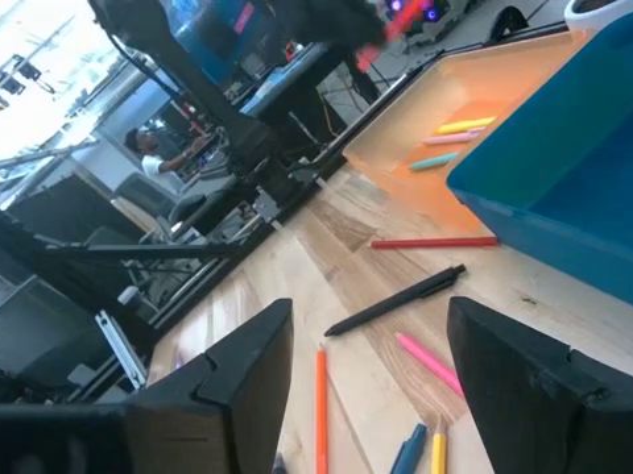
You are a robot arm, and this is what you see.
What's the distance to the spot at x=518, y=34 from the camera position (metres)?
Approximately 0.590 m.
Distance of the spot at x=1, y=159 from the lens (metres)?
Approximately 3.550 m.
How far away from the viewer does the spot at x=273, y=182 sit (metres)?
Approximately 0.752 m.
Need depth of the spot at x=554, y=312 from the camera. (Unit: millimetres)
Approximately 255 mm.
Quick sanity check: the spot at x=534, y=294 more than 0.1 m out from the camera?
Yes.
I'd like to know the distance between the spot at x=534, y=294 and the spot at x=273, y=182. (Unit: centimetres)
Approximately 54.0 cm.
